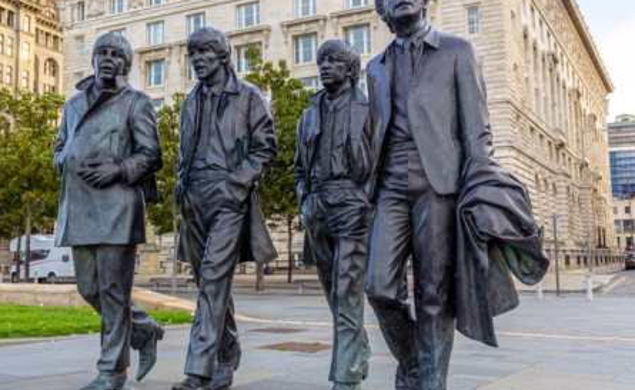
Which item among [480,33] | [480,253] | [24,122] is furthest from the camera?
[480,33]

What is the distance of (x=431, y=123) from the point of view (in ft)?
13.9

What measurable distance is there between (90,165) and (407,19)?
2.52 meters

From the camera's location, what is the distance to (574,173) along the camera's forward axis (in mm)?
67538

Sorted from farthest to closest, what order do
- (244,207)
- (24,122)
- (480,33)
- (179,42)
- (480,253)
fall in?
(179,42) → (480,33) → (24,122) → (244,207) → (480,253)

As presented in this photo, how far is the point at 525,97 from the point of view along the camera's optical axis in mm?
46730

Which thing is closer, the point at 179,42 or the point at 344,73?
the point at 344,73

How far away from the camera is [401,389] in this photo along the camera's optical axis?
4478 mm

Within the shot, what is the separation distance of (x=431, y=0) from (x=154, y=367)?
39.3m

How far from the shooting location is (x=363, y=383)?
589 cm

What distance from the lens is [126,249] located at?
17.7 ft

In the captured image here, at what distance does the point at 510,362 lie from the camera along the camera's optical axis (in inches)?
296

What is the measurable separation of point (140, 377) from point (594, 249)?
6801 cm

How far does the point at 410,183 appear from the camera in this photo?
425 cm

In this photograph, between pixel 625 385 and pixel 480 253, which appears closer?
pixel 480 253

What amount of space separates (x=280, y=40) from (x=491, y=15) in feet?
47.1

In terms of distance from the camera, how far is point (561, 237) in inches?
2148

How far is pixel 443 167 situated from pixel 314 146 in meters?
1.38

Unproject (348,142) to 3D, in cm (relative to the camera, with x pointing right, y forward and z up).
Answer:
(22, 522, 38)

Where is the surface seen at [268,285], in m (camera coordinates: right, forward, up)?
(-2.13, 31.84, -3.92)

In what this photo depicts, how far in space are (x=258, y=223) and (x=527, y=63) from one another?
46960 millimetres

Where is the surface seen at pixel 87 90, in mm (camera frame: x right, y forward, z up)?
(-1810, 5611, 820)

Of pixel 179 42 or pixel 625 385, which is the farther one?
pixel 179 42
